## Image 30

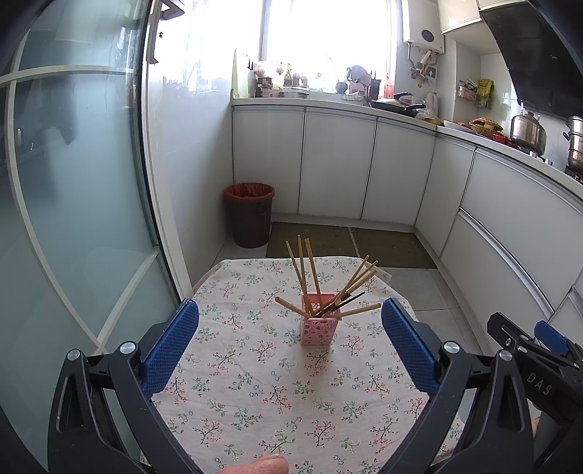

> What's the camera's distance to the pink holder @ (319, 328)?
Approx. 42.9 cm
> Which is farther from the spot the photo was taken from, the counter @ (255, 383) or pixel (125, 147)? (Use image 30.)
The counter @ (255, 383)
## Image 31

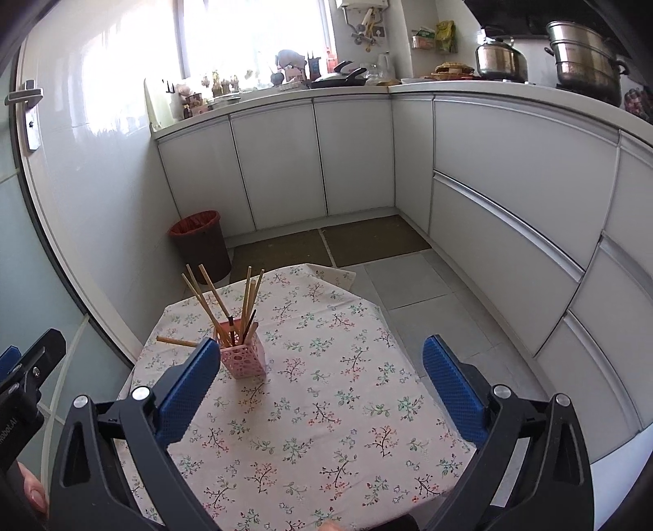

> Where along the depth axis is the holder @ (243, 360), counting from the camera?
Approx. 42.2 cm
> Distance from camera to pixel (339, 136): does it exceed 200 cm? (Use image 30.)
No
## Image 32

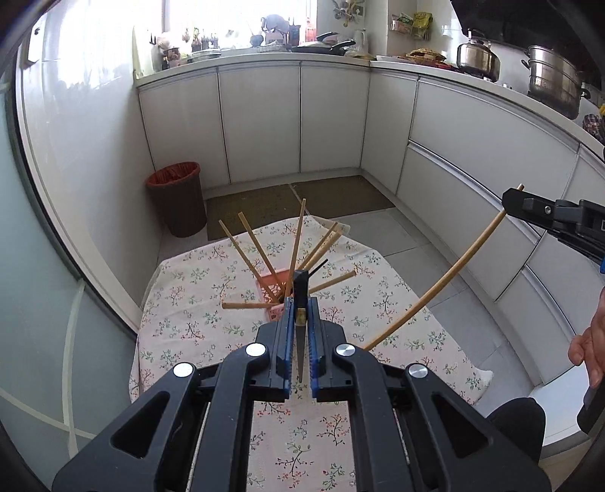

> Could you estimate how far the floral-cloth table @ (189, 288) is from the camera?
Approx. 49.4 cm
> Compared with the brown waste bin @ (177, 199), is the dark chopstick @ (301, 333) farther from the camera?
No
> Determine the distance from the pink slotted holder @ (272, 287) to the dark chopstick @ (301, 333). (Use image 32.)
Approx. 30.7 cm
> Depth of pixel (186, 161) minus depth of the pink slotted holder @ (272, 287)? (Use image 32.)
Approx. 61.7 cm
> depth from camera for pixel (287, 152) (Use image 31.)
Approx. 112.8 cm
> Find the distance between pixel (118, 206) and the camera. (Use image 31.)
Approx. 65.7 cm
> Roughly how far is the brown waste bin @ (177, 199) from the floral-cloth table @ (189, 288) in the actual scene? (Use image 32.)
Approx. 55.8 cm
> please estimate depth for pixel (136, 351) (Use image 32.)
Approx. 35.3 cm
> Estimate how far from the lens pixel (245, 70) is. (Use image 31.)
Approx. 126.5 cm
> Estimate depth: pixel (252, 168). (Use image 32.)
Approx. 120.8 cm
